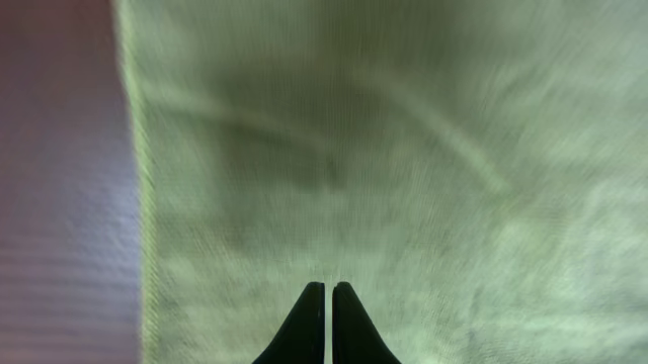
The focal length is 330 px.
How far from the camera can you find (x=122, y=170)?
112 millimetres

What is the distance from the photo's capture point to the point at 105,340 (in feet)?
0.426

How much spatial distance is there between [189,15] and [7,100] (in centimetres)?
6.1

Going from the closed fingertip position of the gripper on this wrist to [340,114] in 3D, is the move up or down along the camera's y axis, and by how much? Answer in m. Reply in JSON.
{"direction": "up", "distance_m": 0.059}

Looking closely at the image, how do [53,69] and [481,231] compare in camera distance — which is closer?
[53,69]

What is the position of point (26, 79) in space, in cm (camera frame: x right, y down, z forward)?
(-9.1, -3.1, 9.9)

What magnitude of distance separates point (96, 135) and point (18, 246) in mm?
49

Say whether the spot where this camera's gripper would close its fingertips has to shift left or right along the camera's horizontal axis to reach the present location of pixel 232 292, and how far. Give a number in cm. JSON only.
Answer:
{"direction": "left", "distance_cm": 3.8}

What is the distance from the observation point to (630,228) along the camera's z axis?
0.173 m

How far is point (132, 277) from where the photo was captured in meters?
0.124

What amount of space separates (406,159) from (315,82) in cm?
4.8

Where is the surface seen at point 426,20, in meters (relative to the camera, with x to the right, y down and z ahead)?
(0.036, -0.059, 0.119)

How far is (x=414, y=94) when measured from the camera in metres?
0.126

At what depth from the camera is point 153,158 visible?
11.3cm

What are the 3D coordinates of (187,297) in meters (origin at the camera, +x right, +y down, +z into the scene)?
(-0.056, 0.046, 0.132)

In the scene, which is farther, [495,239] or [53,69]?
[495,239]

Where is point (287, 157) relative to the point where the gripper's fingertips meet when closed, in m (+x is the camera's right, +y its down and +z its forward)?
(-0.014, -0.043, 0.028)

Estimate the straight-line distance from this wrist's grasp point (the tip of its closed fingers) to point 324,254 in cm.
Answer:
4.4

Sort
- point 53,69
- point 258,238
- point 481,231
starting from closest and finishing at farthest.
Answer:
point 53,69, point 258,238, point 481,231

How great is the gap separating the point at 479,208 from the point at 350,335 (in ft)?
0.357

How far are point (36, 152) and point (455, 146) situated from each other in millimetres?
151

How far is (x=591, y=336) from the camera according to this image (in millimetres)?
195

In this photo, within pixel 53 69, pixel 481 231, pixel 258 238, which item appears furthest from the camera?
pixel 481 231

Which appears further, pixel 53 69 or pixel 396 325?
pixel 396 325

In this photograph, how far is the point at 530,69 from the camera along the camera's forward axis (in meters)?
0.133

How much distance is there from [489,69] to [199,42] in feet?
0.355

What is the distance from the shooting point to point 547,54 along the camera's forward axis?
133 millimetres
